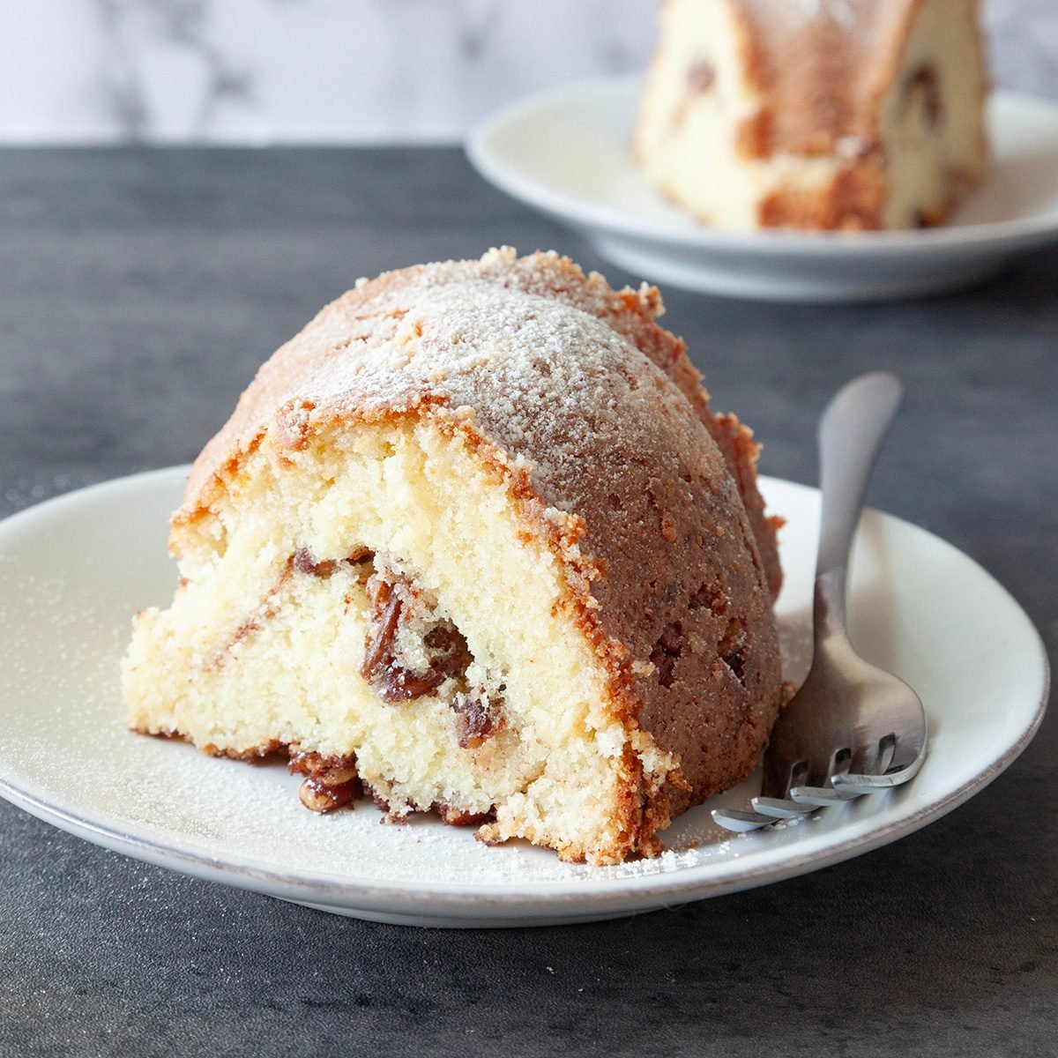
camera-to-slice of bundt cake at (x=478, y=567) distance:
0.35 m.
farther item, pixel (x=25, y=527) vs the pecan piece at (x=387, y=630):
Pixel (x=25, y=527).
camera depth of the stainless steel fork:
0.38 m.
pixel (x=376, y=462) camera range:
0.36 m.
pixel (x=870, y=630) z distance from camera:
0.41 m.
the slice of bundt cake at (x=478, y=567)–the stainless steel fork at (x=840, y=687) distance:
0.07 m.
